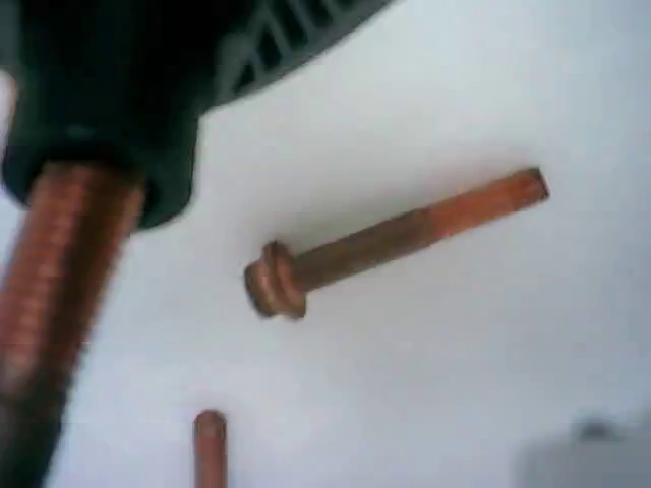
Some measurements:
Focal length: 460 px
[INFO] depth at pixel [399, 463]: 0.205 m.
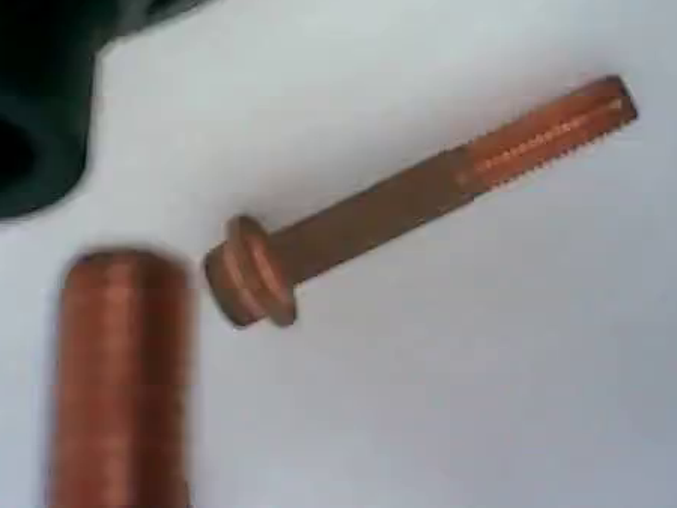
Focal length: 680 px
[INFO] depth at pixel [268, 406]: 0.242 m.
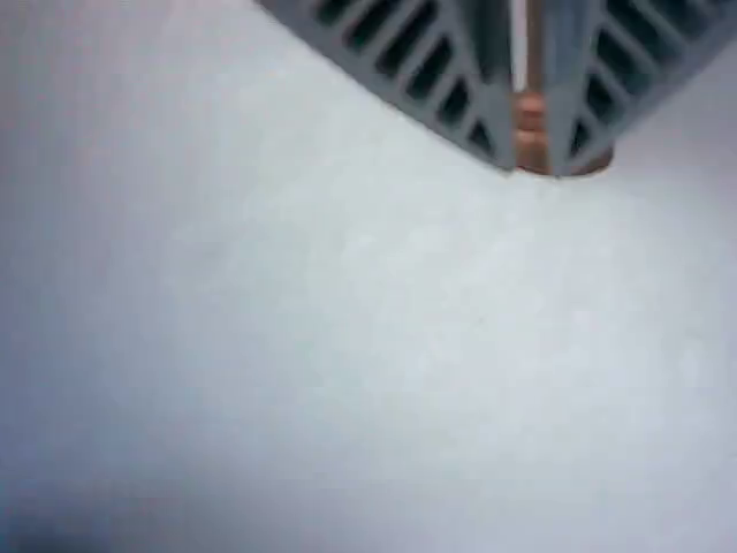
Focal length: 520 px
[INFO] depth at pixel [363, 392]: 0.175 m.
